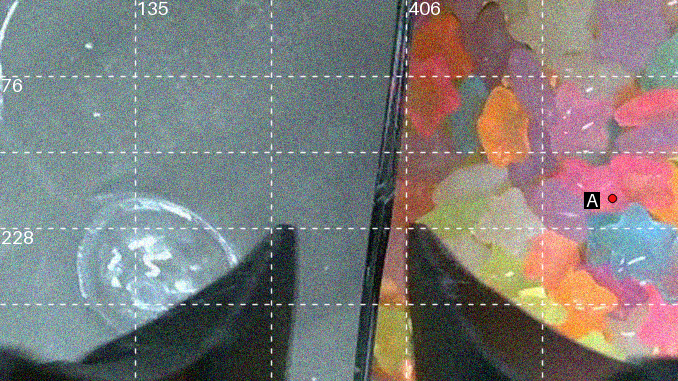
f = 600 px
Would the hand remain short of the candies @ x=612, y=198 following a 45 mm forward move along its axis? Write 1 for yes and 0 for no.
0
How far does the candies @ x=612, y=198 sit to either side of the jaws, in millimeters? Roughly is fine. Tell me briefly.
74 mm to the right, roughly.
